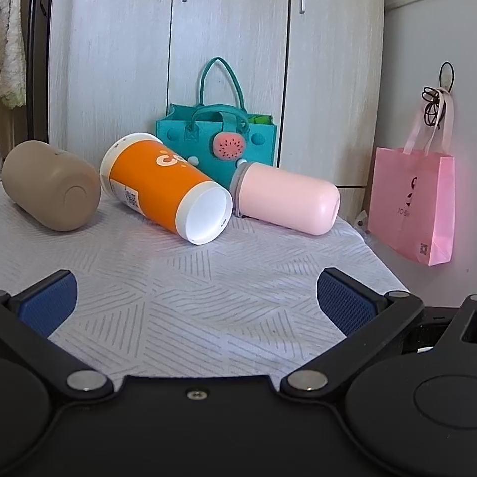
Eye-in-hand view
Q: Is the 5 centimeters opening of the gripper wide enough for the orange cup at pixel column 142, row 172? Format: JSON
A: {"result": false}
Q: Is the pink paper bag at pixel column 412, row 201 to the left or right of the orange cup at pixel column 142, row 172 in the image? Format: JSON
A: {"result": "right"}
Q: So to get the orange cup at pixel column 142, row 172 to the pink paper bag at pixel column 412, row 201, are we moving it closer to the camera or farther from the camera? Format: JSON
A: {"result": "farther"}
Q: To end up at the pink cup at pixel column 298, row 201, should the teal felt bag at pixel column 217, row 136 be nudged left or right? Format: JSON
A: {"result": "right"}
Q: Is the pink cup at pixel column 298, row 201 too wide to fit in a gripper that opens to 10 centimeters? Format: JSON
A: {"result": false}
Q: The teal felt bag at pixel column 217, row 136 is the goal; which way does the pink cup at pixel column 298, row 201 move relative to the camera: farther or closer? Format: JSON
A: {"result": "farther"}
